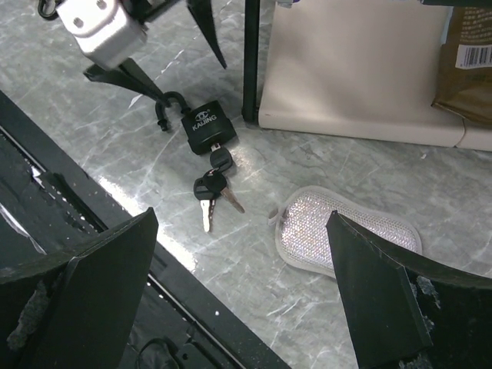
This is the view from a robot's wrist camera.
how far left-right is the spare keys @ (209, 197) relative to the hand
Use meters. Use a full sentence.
The left-right offset of the spare keys @ (209, 197) with respect to the end effector is 0.046 meters to the left.
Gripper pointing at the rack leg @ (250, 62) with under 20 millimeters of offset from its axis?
No.
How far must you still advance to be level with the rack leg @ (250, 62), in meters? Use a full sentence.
Along the gripper's pointing direction, the rack leg @ (250, 62) lies ahead of the fingertips by 0.236 meters.
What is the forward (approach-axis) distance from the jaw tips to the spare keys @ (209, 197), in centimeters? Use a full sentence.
Ignoring sideways offset, the spare keys @ (209, 197) is ahead of the fingertips along the approach axis by 13.7 centimeters.
